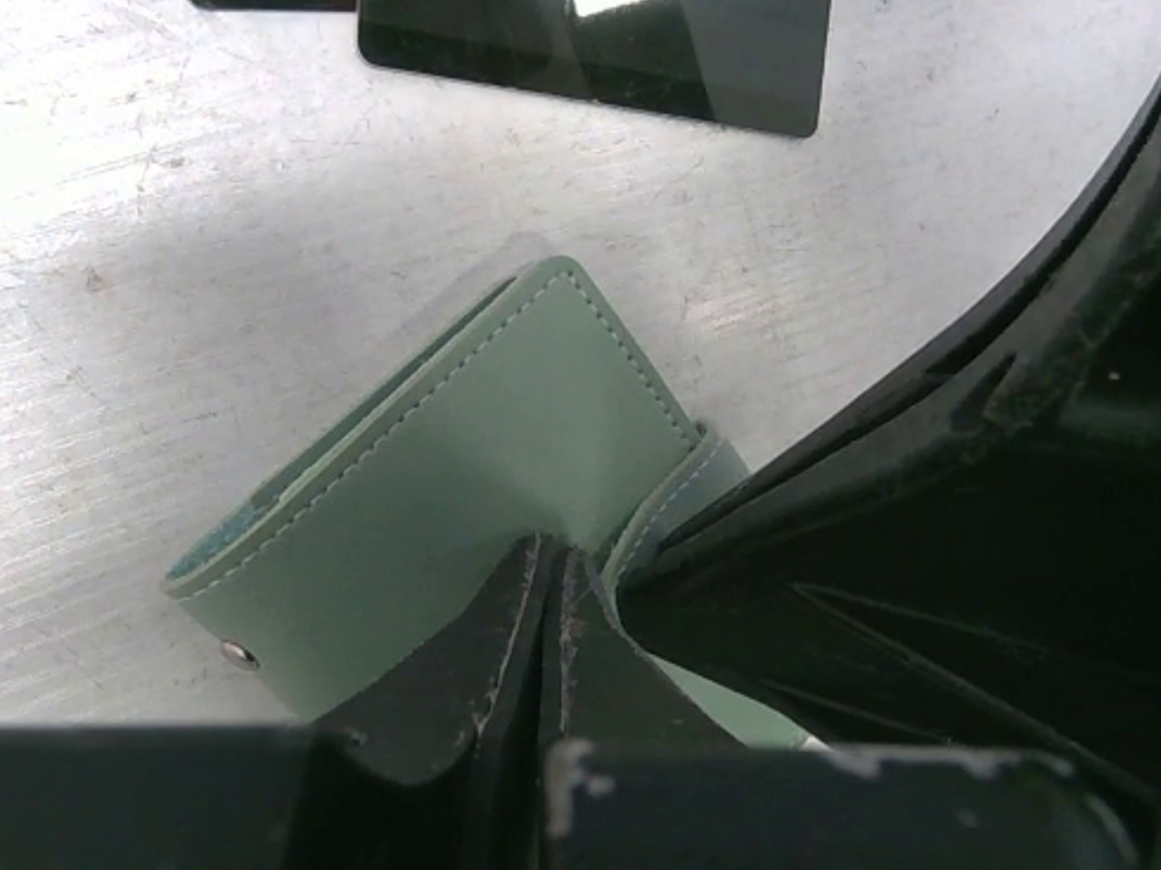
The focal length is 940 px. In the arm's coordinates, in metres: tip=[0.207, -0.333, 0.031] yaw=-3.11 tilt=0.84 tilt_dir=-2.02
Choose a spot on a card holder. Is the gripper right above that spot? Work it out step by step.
Card holder: at (448, 475)
Going straight down, the gripper lands at: (512, 542)
Gap right in the image ≈ -0.016 m
Gap up in the image ≈ 0.015 m
Image right, in the arm's axes = (cos(yaw), sin(yaw)) = (cos(-3.11), sin(-3.11)) = (-1.000, -0.032)
Image up, in the arm's axes = (-sin(yaw), cos(yaw)) = (0.032, -1.000)
Move = gap right × image right + gap up × image up = -0.016 × (-1.000, -0.032) + 0.015 × (0.032, -1.000) = (0.016, -0.014) m
Target = tip + move = (0.207, -0.333) + (0.016, -0.014) = (0.223, -0.347) m
Distance to move = √(0.016² + (-0.014)²) = 0.021 m
Lined up (within 0.02 m)? 0.021 ≥ 0.02, so no
